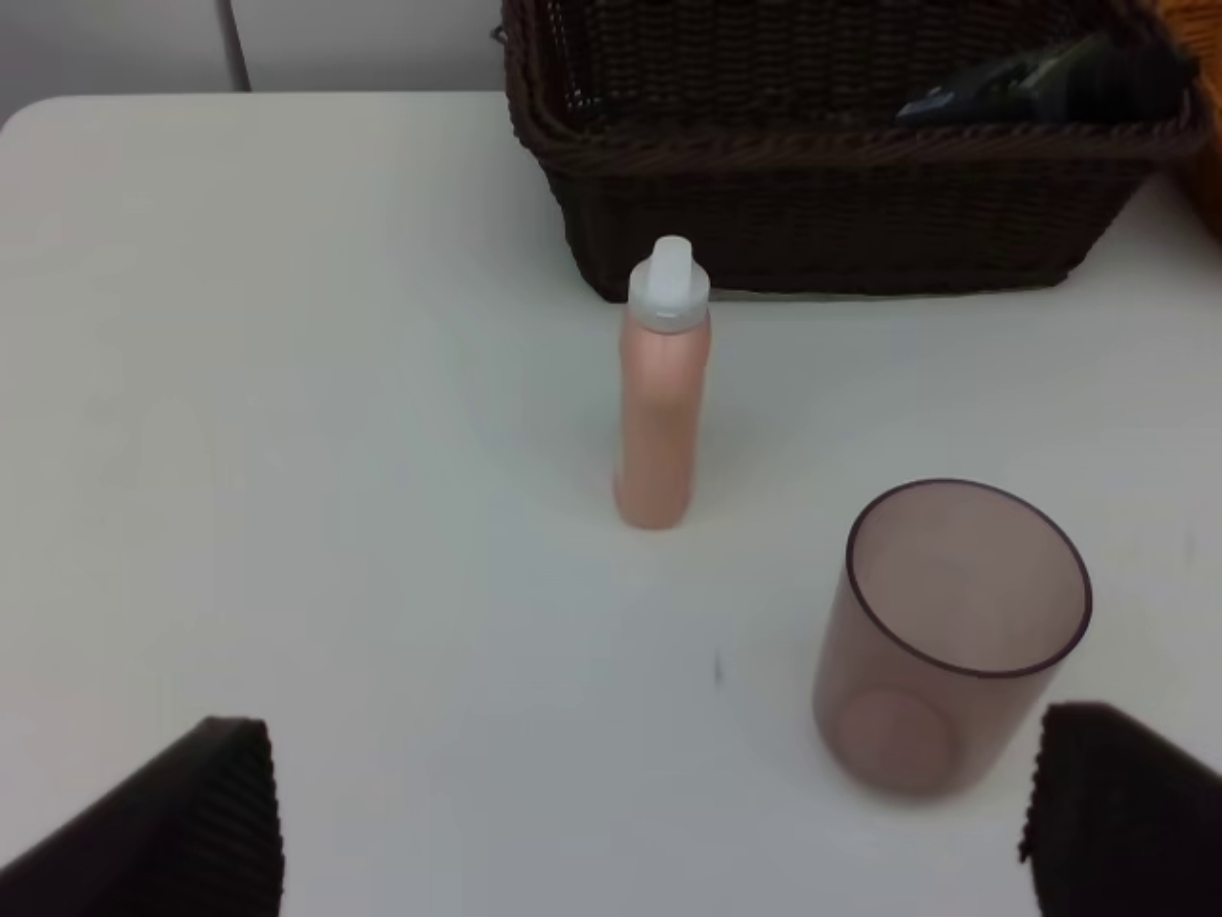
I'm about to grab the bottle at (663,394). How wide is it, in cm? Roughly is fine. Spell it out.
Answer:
Three centimetres.
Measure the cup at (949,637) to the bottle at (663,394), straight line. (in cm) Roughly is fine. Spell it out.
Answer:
Thirteen centimetres.
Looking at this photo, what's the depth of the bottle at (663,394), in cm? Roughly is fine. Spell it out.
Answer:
Forty-one centimetres.
